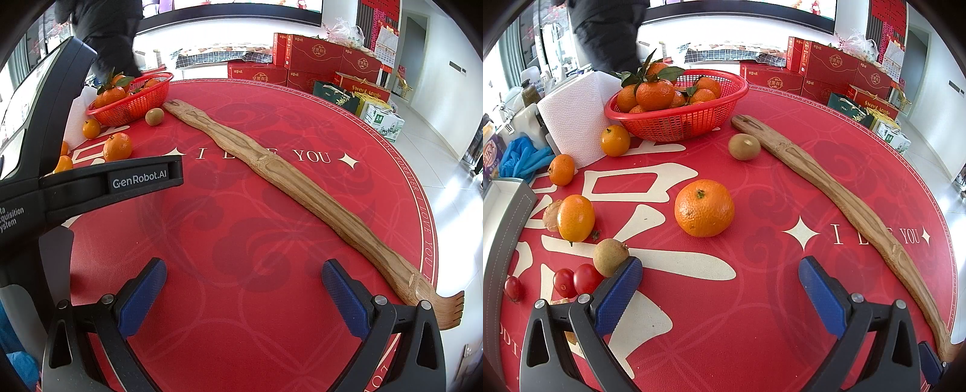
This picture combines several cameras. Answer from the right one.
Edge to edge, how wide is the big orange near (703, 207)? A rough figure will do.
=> 4 cm
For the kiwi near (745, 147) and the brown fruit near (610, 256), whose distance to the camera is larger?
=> the kiwi
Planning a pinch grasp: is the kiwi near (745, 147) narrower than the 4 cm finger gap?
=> yes
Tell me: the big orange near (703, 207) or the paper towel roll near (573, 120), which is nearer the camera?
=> the big orange
